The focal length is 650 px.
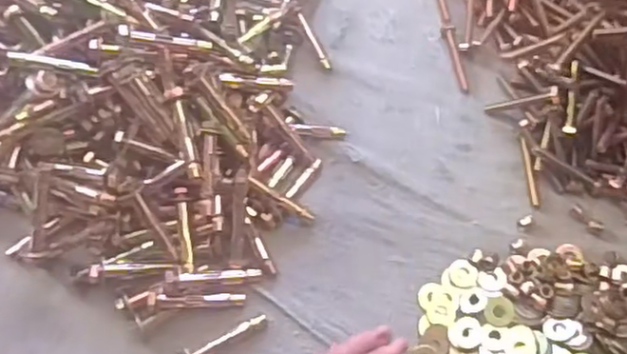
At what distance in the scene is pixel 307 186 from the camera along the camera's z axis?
52.2 cm

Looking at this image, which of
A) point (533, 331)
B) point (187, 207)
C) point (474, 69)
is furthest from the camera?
point (474, 69)

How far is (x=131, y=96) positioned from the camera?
0.481 metres

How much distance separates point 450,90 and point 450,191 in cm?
9.3

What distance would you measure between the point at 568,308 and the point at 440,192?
13.0 cm

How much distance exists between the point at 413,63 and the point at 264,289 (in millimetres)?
230

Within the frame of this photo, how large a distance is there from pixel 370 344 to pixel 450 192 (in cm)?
14.4

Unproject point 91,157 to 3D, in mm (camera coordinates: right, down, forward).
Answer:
(-162, -15, 503)

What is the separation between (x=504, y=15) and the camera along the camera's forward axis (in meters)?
0.553

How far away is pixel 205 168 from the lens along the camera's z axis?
1.564ft

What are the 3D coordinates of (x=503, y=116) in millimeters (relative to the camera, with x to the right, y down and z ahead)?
(159, -51, 535)

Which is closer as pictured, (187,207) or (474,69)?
(187,207)

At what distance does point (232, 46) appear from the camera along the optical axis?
51.6cm

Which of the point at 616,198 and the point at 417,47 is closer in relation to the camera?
the point at 616,198

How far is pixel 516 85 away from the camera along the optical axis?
1.777ft

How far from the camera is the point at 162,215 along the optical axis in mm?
502

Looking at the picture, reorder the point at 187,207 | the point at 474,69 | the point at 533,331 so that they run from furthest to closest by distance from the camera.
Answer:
the point at 474,69
the point at 187,207
the point at 533,331

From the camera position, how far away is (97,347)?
1.577 ft

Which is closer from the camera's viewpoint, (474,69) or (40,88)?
(40,88)

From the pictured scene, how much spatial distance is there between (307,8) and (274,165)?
159 mm

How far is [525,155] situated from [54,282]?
0.372 m

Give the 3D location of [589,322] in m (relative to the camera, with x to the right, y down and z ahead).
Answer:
(0.195, 0.102, 0.446)

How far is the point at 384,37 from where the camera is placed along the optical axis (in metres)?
0.576
